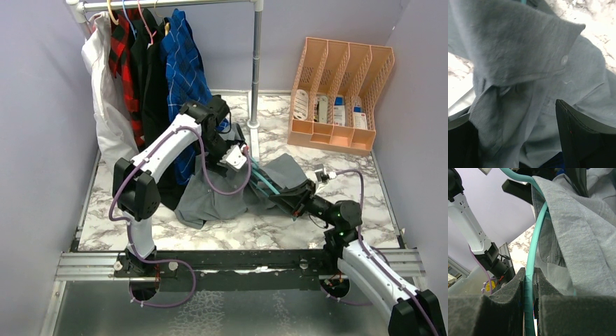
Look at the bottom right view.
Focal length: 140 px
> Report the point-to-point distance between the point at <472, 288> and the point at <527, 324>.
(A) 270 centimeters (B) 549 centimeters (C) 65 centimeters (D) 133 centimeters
C
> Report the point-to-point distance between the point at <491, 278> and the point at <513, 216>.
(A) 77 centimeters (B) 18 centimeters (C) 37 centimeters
C
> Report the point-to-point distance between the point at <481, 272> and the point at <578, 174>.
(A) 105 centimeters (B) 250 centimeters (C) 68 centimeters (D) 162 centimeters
C
